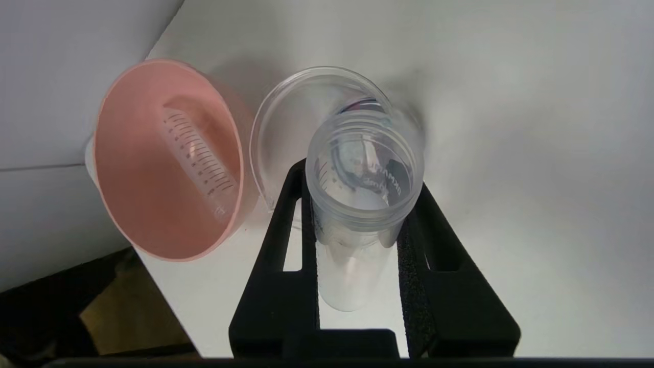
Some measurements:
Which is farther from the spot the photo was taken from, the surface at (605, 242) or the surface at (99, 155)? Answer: The surface at (99, 155) is further.
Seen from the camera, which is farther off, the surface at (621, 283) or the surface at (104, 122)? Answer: The surface at (104, 122), it's more distant.
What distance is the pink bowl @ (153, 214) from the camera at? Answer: It's 28.9 centimetres away.
